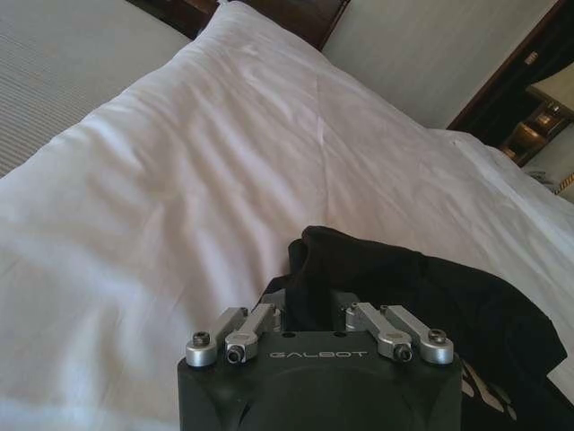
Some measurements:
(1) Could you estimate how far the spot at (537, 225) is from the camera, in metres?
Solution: 1.07 m
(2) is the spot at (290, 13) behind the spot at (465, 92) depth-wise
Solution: no
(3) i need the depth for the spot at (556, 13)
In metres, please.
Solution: 2.85 m
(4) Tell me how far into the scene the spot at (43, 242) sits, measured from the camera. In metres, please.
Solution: 0.22 m
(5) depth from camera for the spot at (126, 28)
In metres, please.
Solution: 1.04 m
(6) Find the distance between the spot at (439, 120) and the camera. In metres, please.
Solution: 3.52 m
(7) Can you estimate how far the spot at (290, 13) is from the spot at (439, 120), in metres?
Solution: 1.84 m
